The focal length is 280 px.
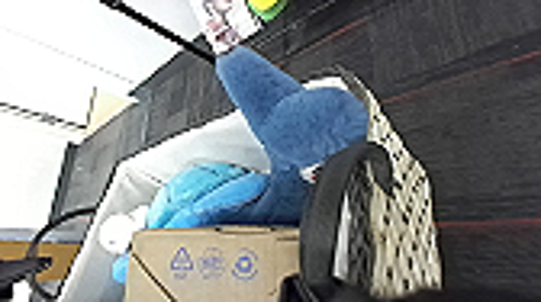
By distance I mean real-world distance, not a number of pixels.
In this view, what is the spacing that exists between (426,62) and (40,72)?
2.978 meters

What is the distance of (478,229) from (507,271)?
8.1cm

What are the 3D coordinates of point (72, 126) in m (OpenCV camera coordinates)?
(-1.852, -0.260, 2.731)

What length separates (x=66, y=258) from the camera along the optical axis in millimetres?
1322

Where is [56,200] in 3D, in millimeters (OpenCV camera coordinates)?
(-1937, 446, 2630)

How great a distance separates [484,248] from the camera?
0.545m

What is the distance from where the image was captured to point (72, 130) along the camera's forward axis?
273.9cm

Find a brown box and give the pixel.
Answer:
[214, 261]

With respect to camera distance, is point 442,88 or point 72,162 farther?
point 72,162

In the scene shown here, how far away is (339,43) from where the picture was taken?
917 mm

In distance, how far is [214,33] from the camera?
0.915m

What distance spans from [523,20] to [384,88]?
0.984 feet

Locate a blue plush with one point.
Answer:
(291, 120)

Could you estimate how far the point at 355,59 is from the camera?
2.821 feet

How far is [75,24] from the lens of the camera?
135.4cm

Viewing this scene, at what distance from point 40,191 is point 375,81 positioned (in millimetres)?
2971

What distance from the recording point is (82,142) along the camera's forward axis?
2949 millimetres

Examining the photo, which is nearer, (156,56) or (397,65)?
(397,65)

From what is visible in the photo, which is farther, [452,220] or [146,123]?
[146,123]
